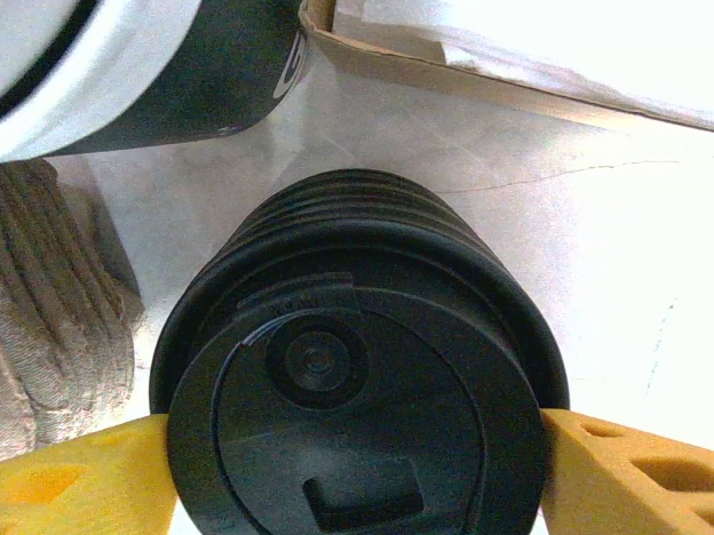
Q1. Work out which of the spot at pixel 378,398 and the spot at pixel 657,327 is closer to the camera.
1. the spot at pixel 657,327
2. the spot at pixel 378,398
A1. 2

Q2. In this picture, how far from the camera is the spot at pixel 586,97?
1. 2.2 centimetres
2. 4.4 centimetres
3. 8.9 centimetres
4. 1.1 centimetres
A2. 3

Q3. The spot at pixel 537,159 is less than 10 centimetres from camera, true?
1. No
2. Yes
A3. 1

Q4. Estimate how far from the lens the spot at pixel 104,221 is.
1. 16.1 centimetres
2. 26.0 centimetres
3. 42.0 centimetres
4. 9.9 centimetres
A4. 1

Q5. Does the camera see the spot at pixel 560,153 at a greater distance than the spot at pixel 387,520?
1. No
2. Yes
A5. 2

